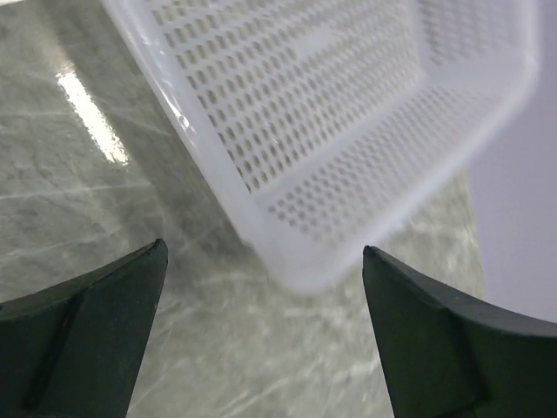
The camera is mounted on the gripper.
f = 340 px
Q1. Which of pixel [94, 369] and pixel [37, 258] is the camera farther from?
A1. Pixel [37, 258].

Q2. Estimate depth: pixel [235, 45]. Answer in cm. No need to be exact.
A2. 28 cm.

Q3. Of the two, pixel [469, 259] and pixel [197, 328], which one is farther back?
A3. Pixel [469, 259].

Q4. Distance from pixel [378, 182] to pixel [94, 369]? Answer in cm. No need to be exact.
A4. 25 cm.

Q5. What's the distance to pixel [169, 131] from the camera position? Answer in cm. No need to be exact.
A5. 26 cm.

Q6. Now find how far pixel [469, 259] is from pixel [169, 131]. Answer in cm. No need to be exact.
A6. 49 cm.

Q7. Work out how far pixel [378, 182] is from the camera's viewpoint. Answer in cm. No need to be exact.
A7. 29 cm.

